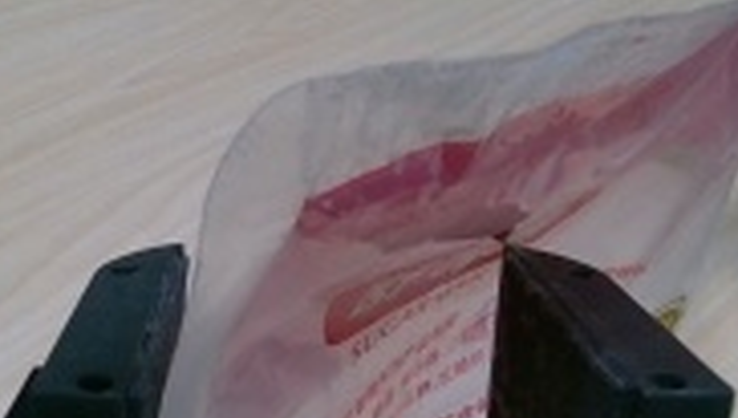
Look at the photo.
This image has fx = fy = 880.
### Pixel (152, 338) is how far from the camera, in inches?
~3.4 inches

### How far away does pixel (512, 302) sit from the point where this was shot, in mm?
~106 millimetres

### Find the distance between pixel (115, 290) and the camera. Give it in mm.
~96 millimetres

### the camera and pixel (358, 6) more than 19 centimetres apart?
yes

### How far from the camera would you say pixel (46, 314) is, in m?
~0.291 metres

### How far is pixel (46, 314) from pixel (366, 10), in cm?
~24.8 centimetres

